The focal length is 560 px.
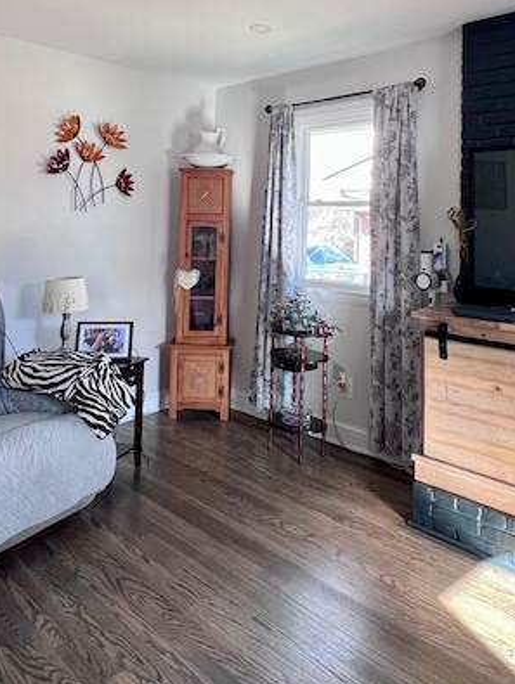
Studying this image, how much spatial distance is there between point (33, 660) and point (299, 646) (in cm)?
80

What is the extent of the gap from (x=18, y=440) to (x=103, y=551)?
1.92ft

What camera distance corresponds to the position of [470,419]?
258 centimetres

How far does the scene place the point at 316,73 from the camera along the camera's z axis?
3.47 m

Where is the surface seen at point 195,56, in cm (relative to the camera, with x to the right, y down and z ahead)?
(-41, -187, 329)

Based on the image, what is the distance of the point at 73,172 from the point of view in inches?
139

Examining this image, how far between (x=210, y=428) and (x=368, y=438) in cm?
105

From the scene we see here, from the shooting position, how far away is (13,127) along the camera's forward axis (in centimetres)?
319

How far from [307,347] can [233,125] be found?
180 cm

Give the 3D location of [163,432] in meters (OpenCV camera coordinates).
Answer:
(-0.60, 0.49, 3.88)

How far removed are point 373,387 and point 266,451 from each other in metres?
0.75

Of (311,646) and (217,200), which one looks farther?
(217,200)

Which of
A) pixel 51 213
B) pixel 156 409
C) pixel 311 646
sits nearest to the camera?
pixel 311 646

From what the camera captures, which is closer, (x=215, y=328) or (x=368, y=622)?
(x=368, y=622)

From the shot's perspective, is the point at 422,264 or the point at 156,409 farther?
the point at 156,409

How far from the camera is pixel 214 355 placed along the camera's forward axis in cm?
401

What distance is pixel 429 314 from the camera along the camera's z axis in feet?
8.42

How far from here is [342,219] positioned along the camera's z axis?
360 cm

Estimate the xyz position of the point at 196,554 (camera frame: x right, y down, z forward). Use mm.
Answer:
(-238, 774, 2531)

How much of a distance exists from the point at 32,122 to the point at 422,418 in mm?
2794

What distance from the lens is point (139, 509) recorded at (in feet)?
9.39

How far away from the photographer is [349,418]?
3728 mm

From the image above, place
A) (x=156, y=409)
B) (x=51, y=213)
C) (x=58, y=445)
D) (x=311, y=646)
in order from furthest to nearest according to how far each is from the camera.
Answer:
1. (x=156, y=409)
2. (x=51, y=213)
3. (x=58, y=445)
4. (x=311, y=646)
